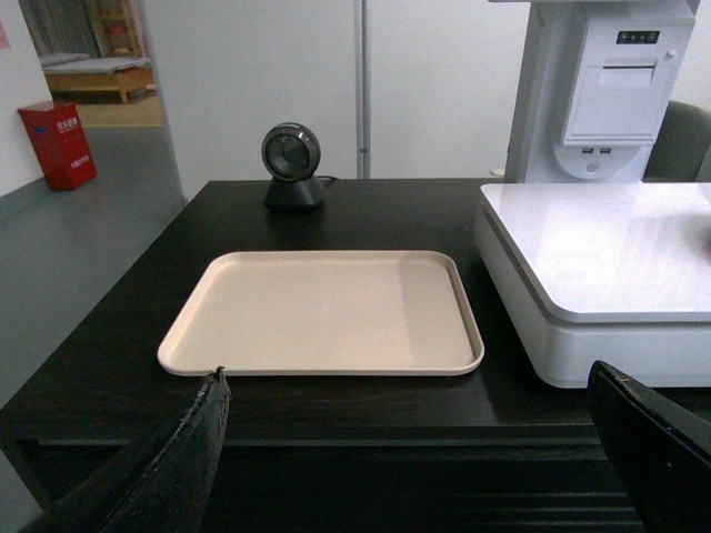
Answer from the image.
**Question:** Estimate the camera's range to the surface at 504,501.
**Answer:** About 386 millimetres

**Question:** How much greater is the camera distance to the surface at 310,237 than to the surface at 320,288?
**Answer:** About 122 millimetres

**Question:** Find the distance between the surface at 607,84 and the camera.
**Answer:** About 546 millimetres

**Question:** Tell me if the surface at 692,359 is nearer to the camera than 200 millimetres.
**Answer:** No

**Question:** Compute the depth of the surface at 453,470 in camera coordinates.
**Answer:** About 368 millimetres

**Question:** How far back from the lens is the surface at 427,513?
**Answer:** About 391 millimetres

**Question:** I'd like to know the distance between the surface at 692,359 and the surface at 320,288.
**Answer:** About 358 millimetres

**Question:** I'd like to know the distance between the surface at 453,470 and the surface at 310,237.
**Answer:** About 384 millimetres

